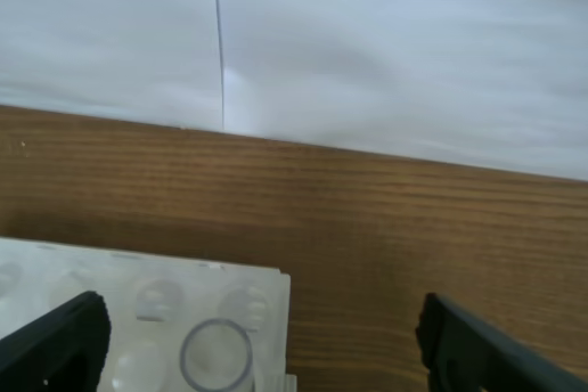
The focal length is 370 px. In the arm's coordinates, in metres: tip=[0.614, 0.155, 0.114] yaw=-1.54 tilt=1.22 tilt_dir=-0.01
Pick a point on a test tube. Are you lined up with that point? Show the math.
Test tube: pixel (215, 357)
Where the gripper would land if lowered straight down: (261, 345)
Offset right in the image ≈ -0.015 m
Offset up in the image ≈ -0.005 m
Image right, in the arm's axes = (cos(yaw), sin(yaw)) = (cos(-1.54), sin(-1.54)) = (0.031, -1.000)
Image up, in the arm's axes = (-sin(yaw), cos(yaw)) = (1.000, 0.031)
Move = offset right × image right + offset up × image up = -0.015 × (0.031, -1.000) + (-0.005) × (1.000, 0.031) = (-0.005, 0.015) m
Goal = tip + move = (0.614, 0.155) + (-0.005, 0.015) = (0.609, 0.170) m
Distance to move = √((-0.005)² + 0.015²) = 0.016 m
Lined up (within 0.02 m)? 0.016 < 0.02, so yes
